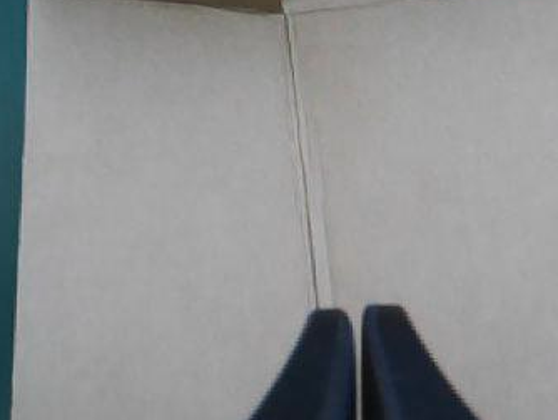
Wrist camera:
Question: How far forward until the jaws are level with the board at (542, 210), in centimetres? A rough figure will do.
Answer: 19

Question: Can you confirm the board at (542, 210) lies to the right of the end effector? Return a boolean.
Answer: True

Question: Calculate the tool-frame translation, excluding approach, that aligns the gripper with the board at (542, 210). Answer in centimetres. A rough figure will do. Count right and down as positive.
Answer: [7, 6]

